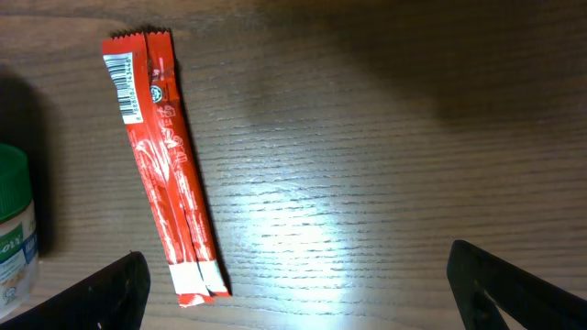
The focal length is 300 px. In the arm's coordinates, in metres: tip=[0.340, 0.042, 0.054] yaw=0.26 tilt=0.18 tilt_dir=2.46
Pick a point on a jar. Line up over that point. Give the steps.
Jar: pixel (19, 256)
Where the gripper would land: (304, 195)
Error right in the picture ~ -0.150 m
Error up in the picture ~ -0.032 m
Picture right, in the arm's axes = (cos(yaw), sin(yaw)) = (cos(0.26), sin(0.26)) = (0.966, 0.257)
Picture up, in the arm's axes = (-sin(yaw), cos(yaw)) = (-0.257, 0.966)
Move = error right * picture right + error up * picture up = -0.150 * (0.966, 0.257) + (-0.032) * (-0.257, 0.966) = (-0.137, -0.069) m
Goal = tip + move = (0.340, 0.042) + (-0.137, -0.069) = (0.203, -0.027) m
Distance to move = sqrt((-0.137)**2 + (-0.069)**2) = 0.153 m
Lined up already (within 0.02 m)? 0.153 >= 0.02, so no
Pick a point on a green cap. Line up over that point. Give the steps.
Green cap: pixel (15, 180)
Where the gripper would land: (304, 195)
Error right in the picture ~ -0.147 m
Error up in the picture ~ 0.009 m
Picture right, in the arm's axes = (cos(yaw), sin(yaw)) = (cos(0.26), sin(0.26)) = (0.966, 0.257)
Picture up, in the arm's axes = (-sin(yaw), cos(yaw)) = (-0.257, 0.966)
Move = error right * picture right + error up * picture up = -0.147 * (0.966, 0.257) + 0.009 * (-0.257, 0.966) = (-0.144, -0.029) m
Goal = tip + move = (0.340, 0.042) + (-0.144, -0.029) = (0.196, 0.013) m
Distance to move = sqrt((-0.144)**2 + (-0.029)**2) = 0.147 m
Lined up already (within 0.02 m)? 0.147 >= 0.02, so no
